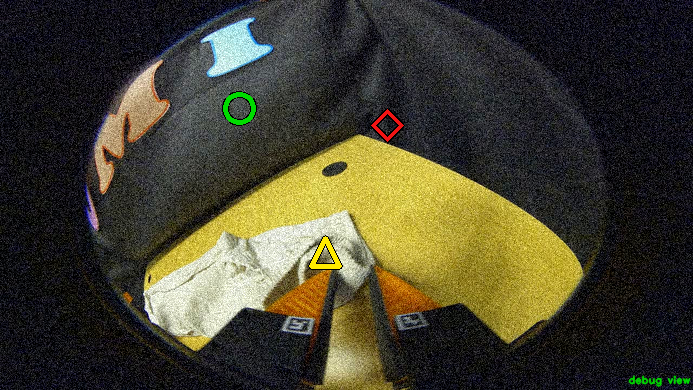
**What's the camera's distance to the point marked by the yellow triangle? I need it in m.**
~0.14 m

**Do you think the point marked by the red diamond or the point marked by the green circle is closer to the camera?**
the point marked by the green circle

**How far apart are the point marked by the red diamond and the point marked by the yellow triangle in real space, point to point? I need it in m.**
~0.46 m

